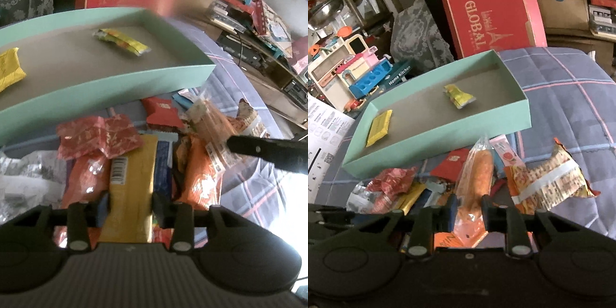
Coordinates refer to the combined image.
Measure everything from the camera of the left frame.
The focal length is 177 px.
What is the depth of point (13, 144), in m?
0.186
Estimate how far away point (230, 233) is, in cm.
6.1
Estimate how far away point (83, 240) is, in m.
0.064
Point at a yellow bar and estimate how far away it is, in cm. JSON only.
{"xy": [130, 187], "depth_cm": 14.3}
